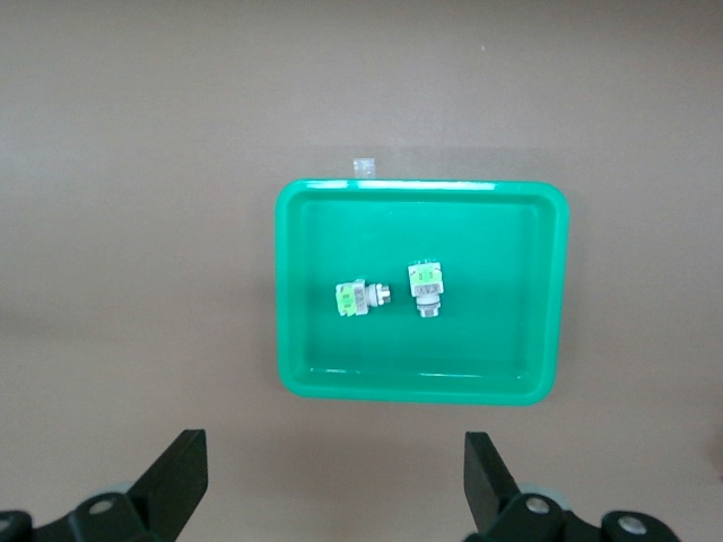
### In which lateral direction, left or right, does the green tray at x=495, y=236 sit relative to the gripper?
Confirmed: right.

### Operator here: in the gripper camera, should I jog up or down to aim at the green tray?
Move up in the image.

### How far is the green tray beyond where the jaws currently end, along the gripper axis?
About 36.2cm, forward only.

